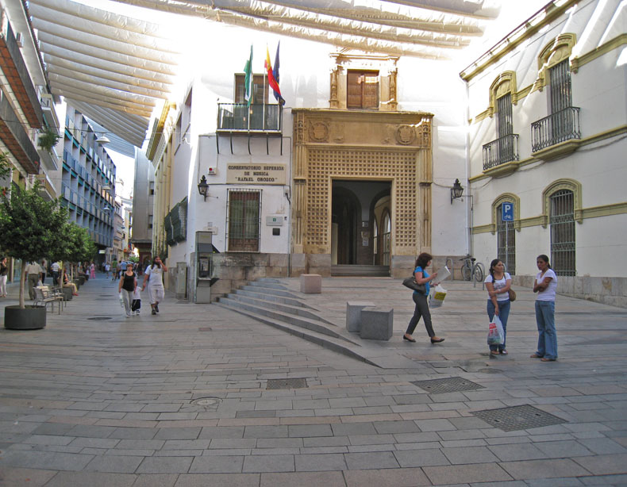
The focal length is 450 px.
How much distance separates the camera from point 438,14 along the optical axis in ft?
51.4

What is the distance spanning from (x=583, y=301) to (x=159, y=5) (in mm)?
15732

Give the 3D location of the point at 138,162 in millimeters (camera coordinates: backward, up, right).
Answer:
(-49719, 8900, -19146)

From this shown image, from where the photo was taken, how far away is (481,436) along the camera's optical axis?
389cm

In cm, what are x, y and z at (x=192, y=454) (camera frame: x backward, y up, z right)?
(-357, -166, -95)

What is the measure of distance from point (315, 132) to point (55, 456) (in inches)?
617

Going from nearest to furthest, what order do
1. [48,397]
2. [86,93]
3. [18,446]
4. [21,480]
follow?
[21,480] < [18,446] < [48,397] < [86,93]

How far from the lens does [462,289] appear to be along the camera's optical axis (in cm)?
1446

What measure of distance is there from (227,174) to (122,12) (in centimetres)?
690

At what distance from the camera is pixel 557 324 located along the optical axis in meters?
9.28

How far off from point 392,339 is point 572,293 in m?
7.75

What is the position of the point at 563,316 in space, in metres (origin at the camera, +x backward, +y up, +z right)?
(-10.20, -1.65, 5.62)

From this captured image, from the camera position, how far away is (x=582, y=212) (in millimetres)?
12641

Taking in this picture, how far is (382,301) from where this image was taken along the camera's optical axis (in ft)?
39.2

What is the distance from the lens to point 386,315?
762 cm

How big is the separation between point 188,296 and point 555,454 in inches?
626

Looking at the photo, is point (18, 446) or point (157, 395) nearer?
point (18, 446)

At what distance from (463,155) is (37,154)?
21308 mm

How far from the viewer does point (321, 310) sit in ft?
33.4

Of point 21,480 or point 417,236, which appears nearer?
point 21,480

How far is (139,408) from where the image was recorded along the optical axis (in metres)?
4.74

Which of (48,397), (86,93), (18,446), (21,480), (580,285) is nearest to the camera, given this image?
(21,480)

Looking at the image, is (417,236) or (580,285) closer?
(580,285)
